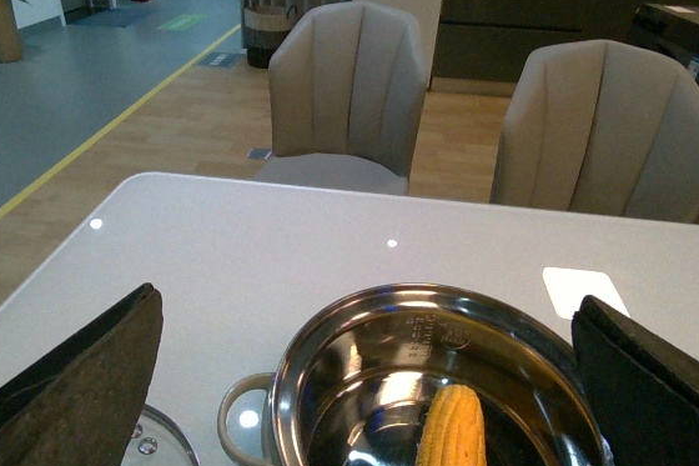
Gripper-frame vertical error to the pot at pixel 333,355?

Down: 0.234 m

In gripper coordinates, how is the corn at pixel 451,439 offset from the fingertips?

Right: 0.070 m, down: 0.203 m and forward: 0.109 m

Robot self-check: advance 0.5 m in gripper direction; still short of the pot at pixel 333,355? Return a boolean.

False

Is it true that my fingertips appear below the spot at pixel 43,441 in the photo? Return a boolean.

False

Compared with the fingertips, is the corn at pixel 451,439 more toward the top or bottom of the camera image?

Bottom

